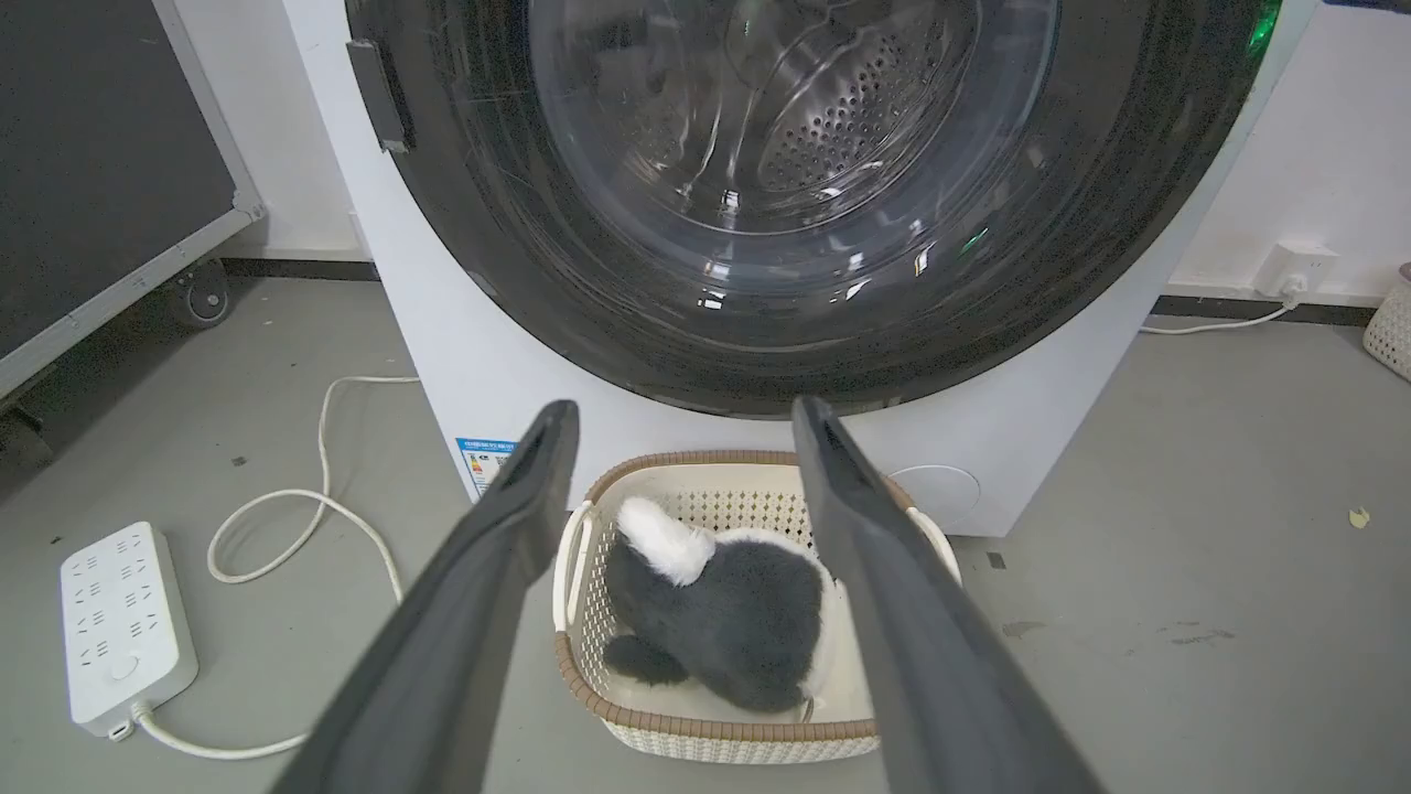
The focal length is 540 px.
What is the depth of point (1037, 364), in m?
0.434
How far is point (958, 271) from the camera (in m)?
0.370
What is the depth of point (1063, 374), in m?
0.438
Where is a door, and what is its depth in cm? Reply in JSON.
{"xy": [617, 321], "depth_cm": 39.4}
